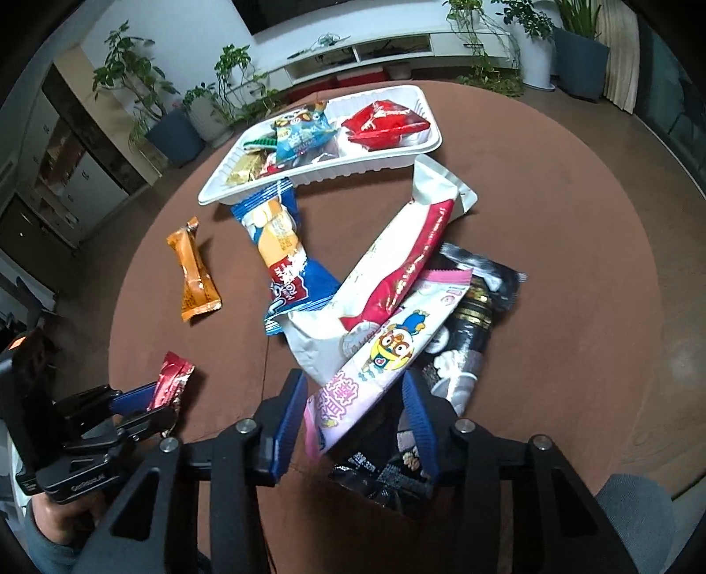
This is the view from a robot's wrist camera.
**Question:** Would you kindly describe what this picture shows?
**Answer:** Gripper jaws reach over a round brown table with several colourful snack packets and a white tray holding more of them, with potted plants in the background.

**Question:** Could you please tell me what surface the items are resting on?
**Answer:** A round brown table

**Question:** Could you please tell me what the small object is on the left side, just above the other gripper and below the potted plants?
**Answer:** It is a small orange wrapped packet.

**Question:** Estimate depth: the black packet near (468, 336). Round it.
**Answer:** 12 cm.

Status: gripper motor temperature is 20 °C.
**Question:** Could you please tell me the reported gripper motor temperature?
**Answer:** 20 °C

